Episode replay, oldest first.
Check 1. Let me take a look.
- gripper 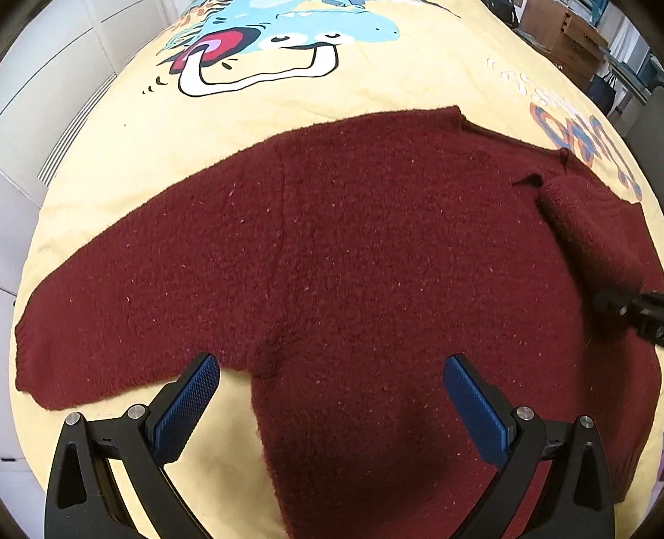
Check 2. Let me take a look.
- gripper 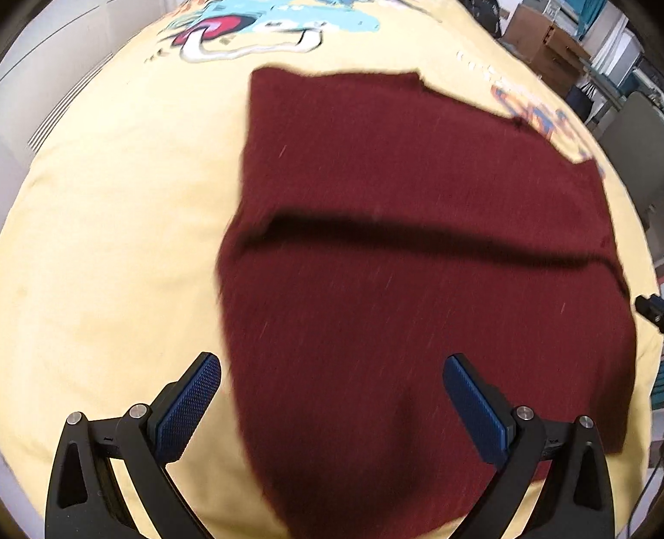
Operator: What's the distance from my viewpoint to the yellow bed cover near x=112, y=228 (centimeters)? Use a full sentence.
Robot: The yellow bed cover near x=112, y=228 is at a depth of 18.0 cm.
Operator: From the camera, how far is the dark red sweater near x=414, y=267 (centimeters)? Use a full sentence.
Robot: The picture puts the dark red sweater near x=414, y=267 at a depth of 18.3 cm.
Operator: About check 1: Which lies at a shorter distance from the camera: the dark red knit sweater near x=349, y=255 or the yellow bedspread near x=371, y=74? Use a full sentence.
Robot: The nearer to the camera, of the dark red knit sweater near x=349, y=255 and the yellow bedspread near x=371, y=74, is the dark red knit sweater.
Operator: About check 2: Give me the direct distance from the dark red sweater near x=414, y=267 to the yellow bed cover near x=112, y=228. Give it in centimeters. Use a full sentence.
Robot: Going straight from the dark red sweater near x=414, y=267 to the yellow bed cover near x=112, y=228 covers 26.2 cm.
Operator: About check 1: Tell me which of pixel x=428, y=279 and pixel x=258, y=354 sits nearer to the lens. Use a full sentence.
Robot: Of pixel x=428, y=279 and pixel x=258, y=354, nearest the camera position is pixel x=258, y=354.
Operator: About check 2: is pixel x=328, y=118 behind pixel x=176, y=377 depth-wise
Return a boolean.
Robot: true
